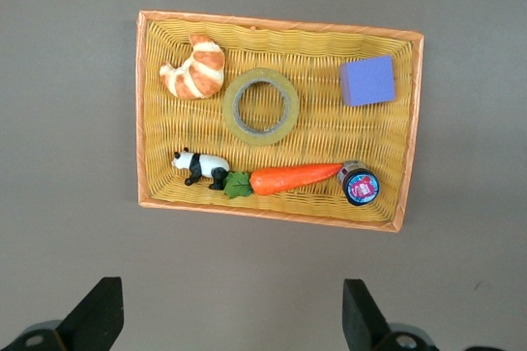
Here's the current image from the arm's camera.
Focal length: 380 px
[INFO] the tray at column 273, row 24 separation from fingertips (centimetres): 42.9
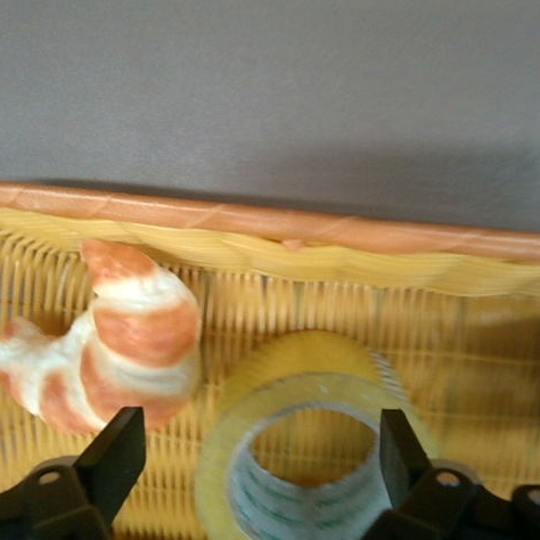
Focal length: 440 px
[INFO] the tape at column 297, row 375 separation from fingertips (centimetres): 3.2
